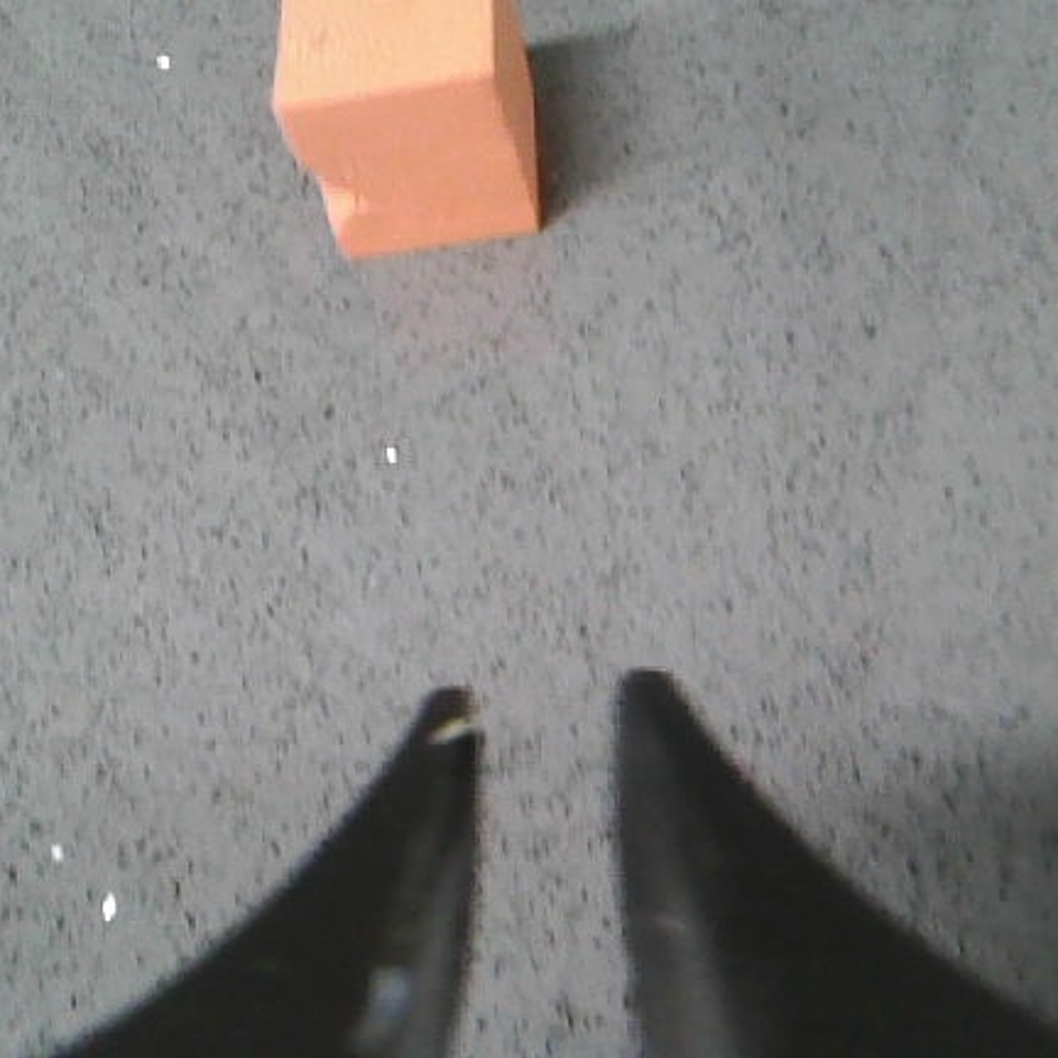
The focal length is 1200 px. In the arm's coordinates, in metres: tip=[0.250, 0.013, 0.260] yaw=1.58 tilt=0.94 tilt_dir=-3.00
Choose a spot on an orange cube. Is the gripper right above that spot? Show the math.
Orange cube: pixel (405, 84)
Going straight down, the gripper lands at: (716, 1002)
Gap right in the picture ≈ -0.053 m
Gap up in the picture ≈ 0.205 m
Picture right, in the arm's axes = (cos(yaw), sin(yaw)) = (cos(1.58), sin(1.58)) = (-0.009, 1.000)
Picture up, in the arm's axes = (-sin(yaw), cos(yaw)) = (-1.000, -0.009)
Move = gap right × picture right + gap up × picture up = -0.053 × (-0.009, 1.000) + 0.205 × (-1.000, -0.009) = (-0.205, -0.055) m
New position = tip + move = (0.250, 0.013) + (-0.205, -0.055) = (0.045, -0.042) m
Distance to move = √((-0.205)² + (-0.055)²) = 0.212 m
Lined up (within 0.02 m)? 0.212 ≥ 0.02, so no
